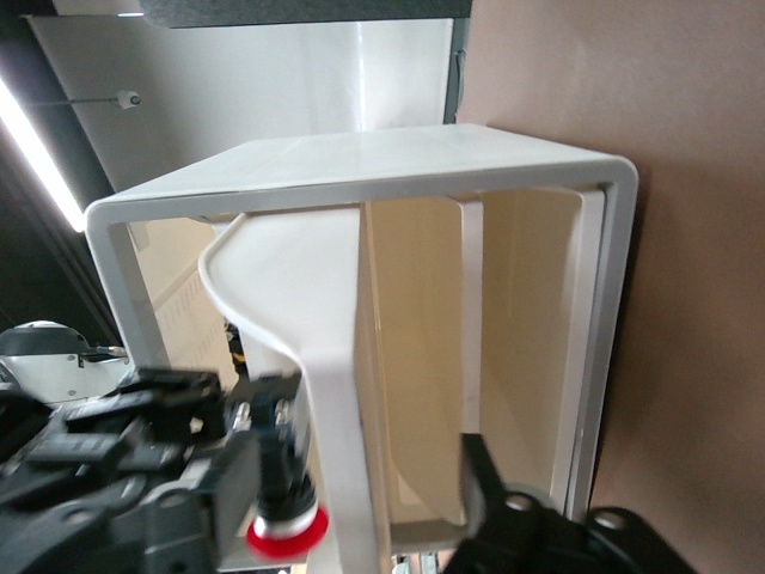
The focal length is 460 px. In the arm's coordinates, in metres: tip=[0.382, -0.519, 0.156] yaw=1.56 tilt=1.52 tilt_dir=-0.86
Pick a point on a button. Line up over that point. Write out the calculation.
Button: pixel (287, 531)
Where the gripper would land: (375, 465)
Gap right in the image: about 0.005 m, after correcting for the viewing angle (in raw pixels, the point is left of the landing spot)
Gap up in the image: about -0.050 m
Image right, in the arm's axes = (cos(yaw), sin(yaw)) = (cos(1.56), sin(1.56)) = (0.011, 1.000)
Image up, in the arm's axes = (-sin(yaw), cos(yaw)) = (-1.000, 0.011)
Move = gap right * image right + gap up * image up = 0.005 * (0.011, 1.000) + (-0.050) * (-1.000, 0.011) = (0.050, 0.004) m
New position = tip + move = (0.382, -0.519) + (0.050, 0.004) = (0.432, -0.515) m
Length of the move = sqrt(0.050^2 + 0.004^2) = 0.050 m
Already lined up (within 0.02 m)? 0.050 >= 0.02, so no
